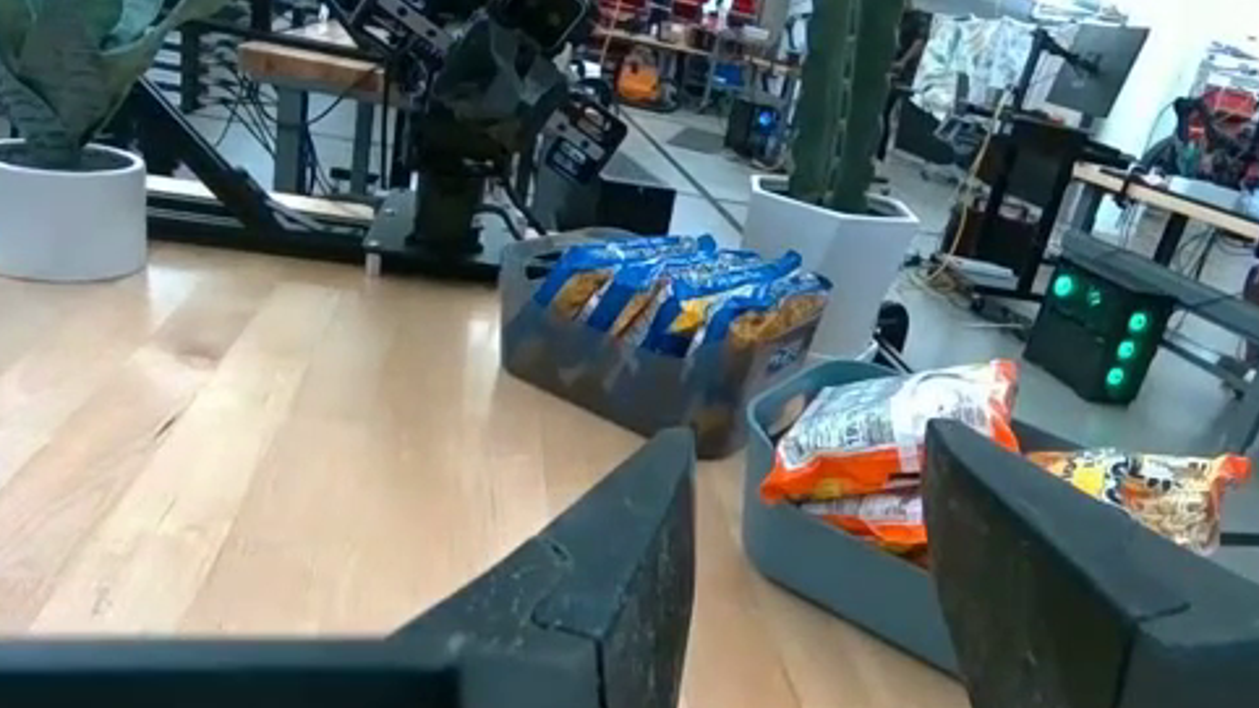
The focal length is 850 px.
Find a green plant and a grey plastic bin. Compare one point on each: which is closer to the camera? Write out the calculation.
Green plant: at (842, 87), depth ≈ 63.0 cm
Grey plastic bin: at (871, 586), depth ≈ 38.3 cm
Comparison: 38.3 < 63.0
Closer to the camera: grey plastic bin
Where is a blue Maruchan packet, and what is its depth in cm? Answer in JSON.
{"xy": [589, 267], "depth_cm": 52.5}
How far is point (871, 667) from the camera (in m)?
0.38
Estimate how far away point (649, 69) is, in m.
4.98
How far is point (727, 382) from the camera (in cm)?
50.3
